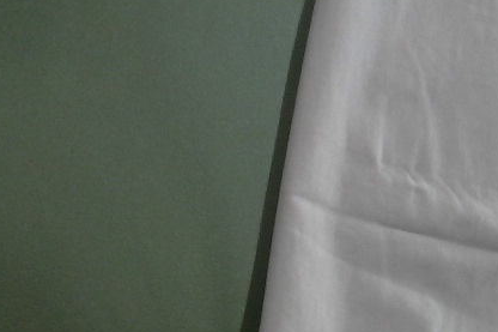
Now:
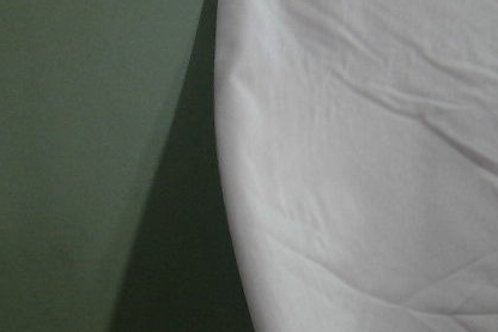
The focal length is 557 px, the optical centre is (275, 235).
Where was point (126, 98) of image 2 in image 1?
[209, 77]
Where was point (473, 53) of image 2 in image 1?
out of view
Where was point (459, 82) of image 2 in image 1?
out of view
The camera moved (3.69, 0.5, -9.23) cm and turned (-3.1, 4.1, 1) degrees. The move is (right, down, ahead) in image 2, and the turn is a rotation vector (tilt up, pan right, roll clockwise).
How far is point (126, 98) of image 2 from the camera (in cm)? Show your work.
Same point in image 1: (209, 77)
Lens distortion: small
With the camera's turn undone = (209, 77) rotated by (3.1, -4.1, -1) degrees = (164, 43)
Parallax in y = 43 - 98 = -55 px
Pixels from centre = 43 - 235 = -192 px
Depth = (focal length × move down - pixels from centre × move ahead) / parallax = (557 × 0.5 - (-192) × (-9.23)) / (-55) = (278.5 - 1772.16) / (-55) = -1493.66 / (-55) = 27.2 cm
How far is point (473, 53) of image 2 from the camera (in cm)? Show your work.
Same point in image 1: out of view, so can't triangulate
Estimated depth ≈ 32.0 cm
